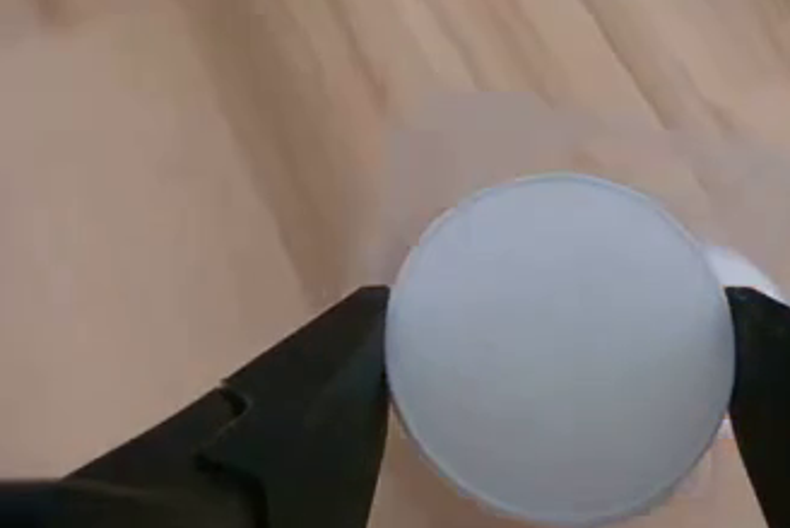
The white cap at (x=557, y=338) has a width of 4 centimetres.
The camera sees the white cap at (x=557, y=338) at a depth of 10 centimetres.
